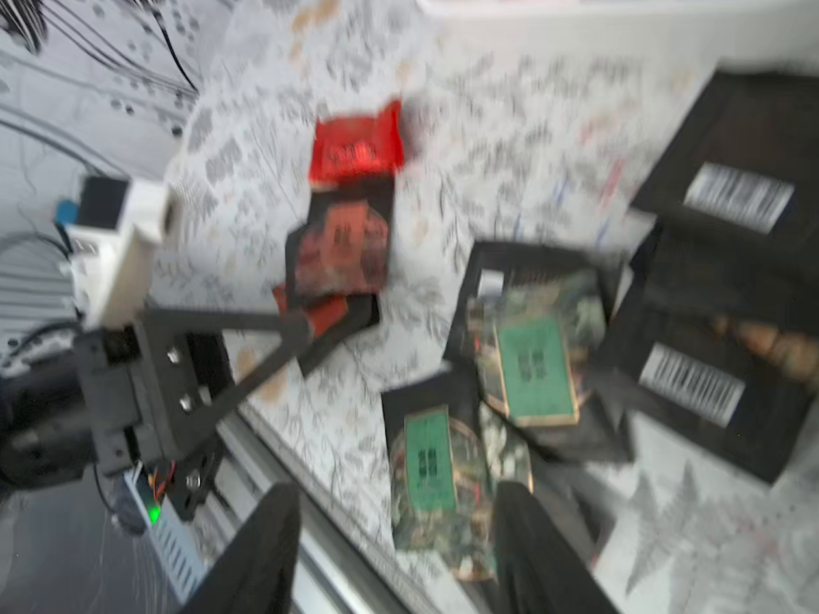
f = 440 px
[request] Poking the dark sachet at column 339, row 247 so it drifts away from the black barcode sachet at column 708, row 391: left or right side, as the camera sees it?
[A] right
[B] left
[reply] [A]
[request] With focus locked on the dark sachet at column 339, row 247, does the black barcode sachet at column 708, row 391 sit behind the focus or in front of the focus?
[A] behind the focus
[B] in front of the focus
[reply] [B]
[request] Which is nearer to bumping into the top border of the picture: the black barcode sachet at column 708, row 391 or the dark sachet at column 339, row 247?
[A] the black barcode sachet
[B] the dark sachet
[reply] [B]
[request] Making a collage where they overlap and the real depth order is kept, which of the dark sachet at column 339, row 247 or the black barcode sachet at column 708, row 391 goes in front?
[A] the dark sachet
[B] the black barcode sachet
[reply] [B]
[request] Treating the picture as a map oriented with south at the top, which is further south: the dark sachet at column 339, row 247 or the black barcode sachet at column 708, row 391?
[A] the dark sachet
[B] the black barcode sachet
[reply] [A]
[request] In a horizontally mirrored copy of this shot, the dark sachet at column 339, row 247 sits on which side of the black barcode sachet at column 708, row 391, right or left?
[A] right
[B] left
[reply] [A]
